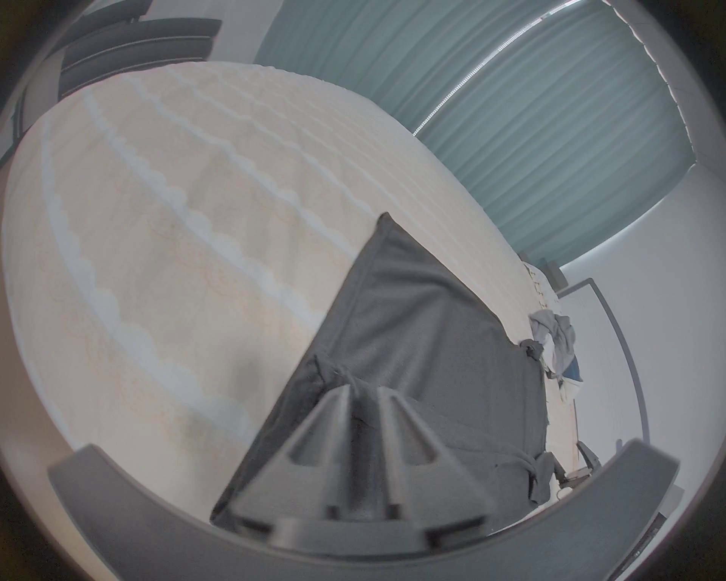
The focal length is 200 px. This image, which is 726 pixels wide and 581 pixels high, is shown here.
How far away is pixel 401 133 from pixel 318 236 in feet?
2.672

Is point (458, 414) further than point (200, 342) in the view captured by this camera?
Yes

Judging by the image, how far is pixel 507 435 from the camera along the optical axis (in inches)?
7.21

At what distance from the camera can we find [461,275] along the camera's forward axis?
302 millimetres

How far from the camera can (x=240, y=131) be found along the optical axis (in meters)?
0.158

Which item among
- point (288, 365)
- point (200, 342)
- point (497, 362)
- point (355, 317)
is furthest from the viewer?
point (497, 362)

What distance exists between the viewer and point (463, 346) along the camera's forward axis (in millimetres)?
199

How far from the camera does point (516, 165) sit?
40.00 inches

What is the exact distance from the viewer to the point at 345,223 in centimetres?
18.7

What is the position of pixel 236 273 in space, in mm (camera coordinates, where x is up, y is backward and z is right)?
(11, -107, -77)

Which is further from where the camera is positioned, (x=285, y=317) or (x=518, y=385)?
(x=518, y=385)

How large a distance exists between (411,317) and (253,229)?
5.73 inches

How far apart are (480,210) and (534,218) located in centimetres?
91.4

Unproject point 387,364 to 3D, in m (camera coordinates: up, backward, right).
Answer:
(-0.053, -0.134, 0.018)

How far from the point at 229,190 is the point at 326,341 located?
0.137 meters

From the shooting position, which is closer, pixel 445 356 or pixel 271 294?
pixel 271 294

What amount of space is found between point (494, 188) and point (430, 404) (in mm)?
1656

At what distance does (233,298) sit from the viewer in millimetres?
101

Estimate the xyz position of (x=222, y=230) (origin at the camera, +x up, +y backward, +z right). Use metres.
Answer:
(0.040, -0.111, -0.093)

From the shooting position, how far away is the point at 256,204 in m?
0.135

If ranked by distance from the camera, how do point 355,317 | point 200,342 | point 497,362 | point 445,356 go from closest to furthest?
point 200,342 → point 355,317 → point 445,356 → point 497,362

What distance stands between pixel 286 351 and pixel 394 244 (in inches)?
5.93

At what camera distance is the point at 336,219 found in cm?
18.1
